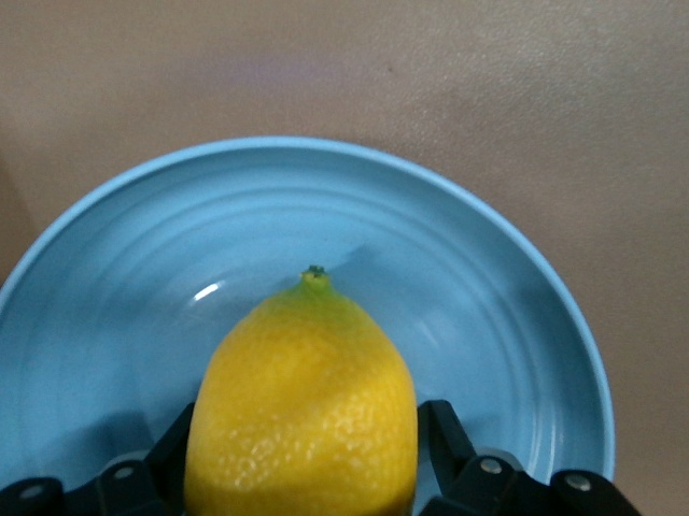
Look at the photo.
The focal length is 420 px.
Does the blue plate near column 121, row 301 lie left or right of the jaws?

The blue plate near column 121, row 301? left.

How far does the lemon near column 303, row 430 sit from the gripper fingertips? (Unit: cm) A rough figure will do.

Around 8 cm to the lemon near column 303, row 430.

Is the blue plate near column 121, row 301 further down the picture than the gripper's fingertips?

No.

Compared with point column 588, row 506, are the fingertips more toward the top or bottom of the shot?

The fingertips are nearer the top of the shot than point column 588, row 506.

